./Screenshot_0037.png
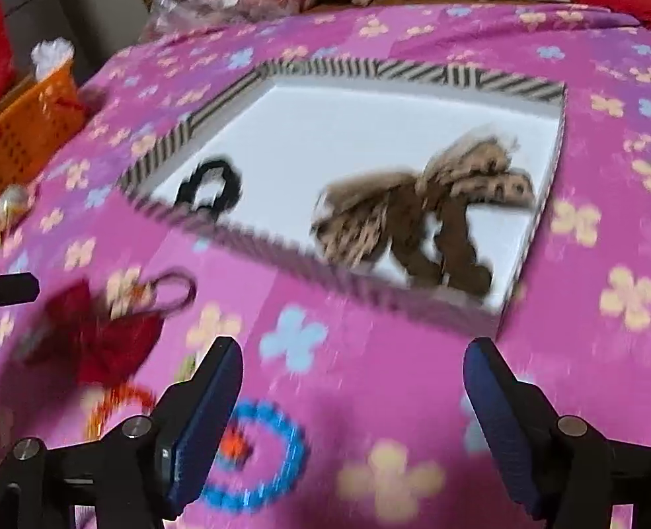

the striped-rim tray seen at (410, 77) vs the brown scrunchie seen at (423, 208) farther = the striped-rim tray
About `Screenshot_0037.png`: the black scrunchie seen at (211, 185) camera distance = 13.5 inches
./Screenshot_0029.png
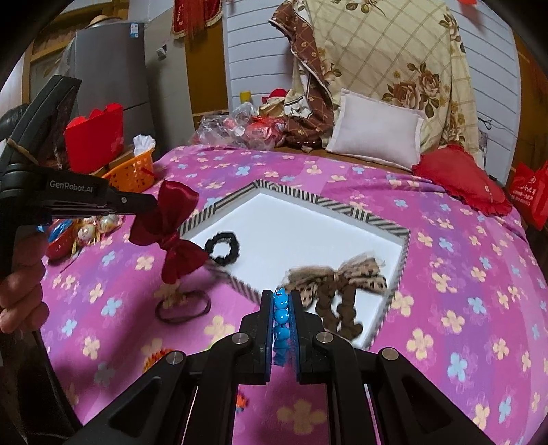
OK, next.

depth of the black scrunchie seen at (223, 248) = 13.3 inches
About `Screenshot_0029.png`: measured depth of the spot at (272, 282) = 11.1 inches
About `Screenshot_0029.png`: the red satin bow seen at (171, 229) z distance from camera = 7.6 inches
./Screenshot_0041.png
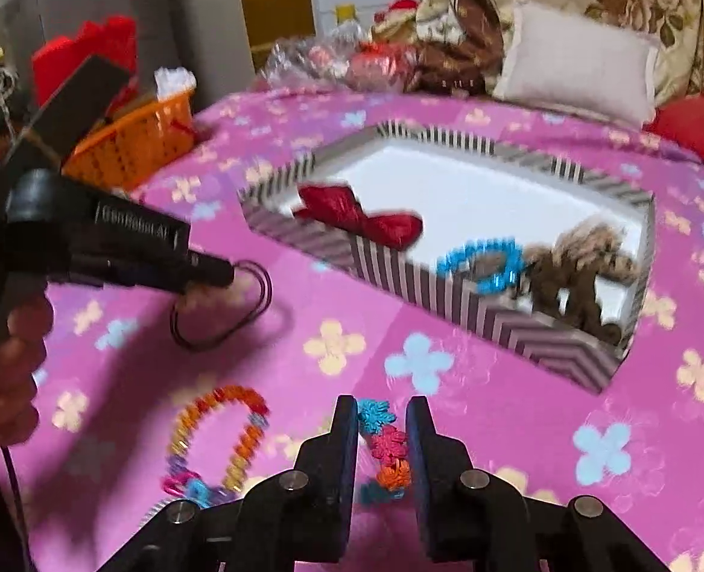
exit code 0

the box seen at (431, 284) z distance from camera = 8.5 inches
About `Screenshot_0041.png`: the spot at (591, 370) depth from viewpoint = 6.4 inches
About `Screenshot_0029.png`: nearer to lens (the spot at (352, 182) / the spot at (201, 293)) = the spot at (201, 293)
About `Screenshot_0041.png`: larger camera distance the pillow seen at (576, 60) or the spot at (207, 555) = the pillow seen at (576, 60)
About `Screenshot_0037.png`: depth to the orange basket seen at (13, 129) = 18.2 inches
